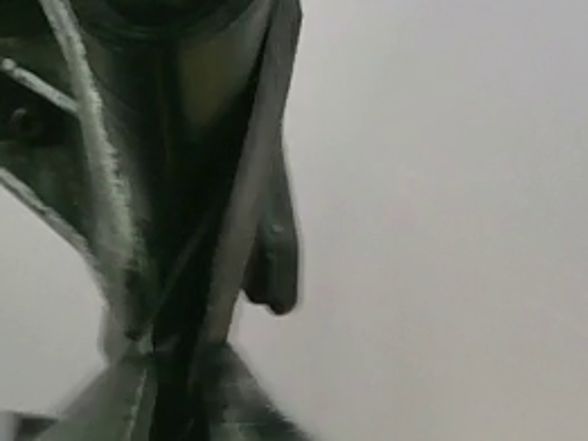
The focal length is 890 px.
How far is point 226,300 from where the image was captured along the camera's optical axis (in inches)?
4.58

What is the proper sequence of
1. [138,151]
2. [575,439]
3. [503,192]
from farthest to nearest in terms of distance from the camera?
[575,439] → [503,192] → [138,151]

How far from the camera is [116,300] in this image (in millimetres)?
120

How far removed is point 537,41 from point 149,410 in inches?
16.94

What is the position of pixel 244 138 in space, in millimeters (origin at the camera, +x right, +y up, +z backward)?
(-6, 10, -104)

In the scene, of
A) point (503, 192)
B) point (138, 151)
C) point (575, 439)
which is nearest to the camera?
point (138, 151)

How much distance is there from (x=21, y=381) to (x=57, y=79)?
0.57 m

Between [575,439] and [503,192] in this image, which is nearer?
[503,192]

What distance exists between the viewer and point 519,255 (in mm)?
544

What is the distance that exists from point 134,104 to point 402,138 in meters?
0.45

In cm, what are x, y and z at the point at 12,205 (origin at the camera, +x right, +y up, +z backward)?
(-19.9, 1.0, -60.9)

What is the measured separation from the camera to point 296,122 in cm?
54.1

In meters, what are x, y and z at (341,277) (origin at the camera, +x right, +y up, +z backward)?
(0.029, -0.037, -0.576)

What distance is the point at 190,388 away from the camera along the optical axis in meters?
0.12

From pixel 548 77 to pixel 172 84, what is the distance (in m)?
0.44

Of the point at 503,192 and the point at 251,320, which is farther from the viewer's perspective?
the point at 251,320

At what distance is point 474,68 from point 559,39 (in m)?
0.05

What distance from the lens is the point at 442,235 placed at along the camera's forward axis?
0.55 metres

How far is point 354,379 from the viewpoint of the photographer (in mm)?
605

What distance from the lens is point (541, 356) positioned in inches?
22.30

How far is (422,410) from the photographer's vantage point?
0.60 metres

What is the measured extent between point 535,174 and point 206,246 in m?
0.44
